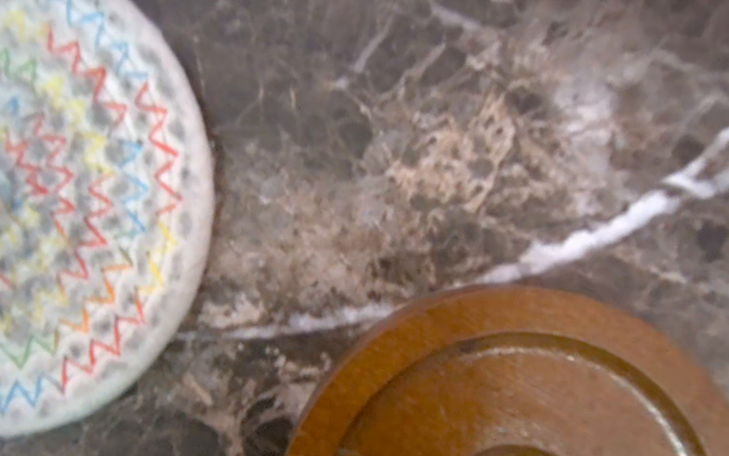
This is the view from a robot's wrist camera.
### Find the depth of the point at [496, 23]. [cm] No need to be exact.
I'd say 10 cm.

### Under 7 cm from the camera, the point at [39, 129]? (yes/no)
no

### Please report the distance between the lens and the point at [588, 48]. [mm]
About 102 mm from the camera.

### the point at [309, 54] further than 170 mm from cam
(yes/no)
no

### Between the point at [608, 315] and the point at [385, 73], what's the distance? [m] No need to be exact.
Best guess: 0.07 m.

